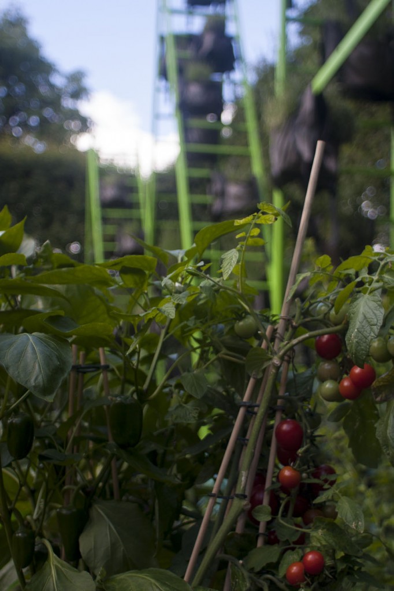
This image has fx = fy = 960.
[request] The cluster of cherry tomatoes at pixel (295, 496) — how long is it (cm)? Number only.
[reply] 16.0
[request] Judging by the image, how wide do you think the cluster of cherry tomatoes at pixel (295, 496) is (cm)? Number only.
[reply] 8.4
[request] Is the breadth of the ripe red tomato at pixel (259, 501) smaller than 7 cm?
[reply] yes
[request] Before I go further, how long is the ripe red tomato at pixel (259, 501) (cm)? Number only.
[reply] 4.4
